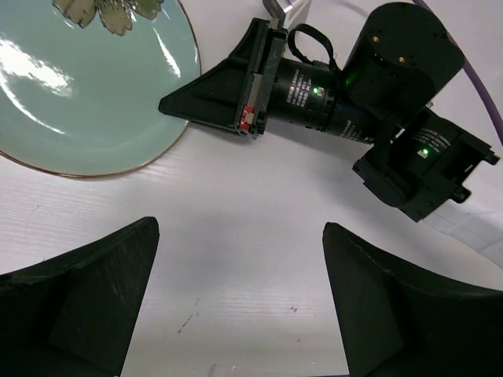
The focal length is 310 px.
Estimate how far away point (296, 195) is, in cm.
36.0
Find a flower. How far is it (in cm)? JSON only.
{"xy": [114, 12], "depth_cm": 27.8}
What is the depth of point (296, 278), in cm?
36.4
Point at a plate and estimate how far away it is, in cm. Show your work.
Location: (82, 90)
Endpoints: (100, 21), (100, 175)
Apparent span = 175 - 21 = 154 px
Actual span: about 13.8 cm
Depth = focal length * actual span / apparent span = 310 * 13.8 / 154 = 27.8 cm
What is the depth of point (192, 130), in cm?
31.4
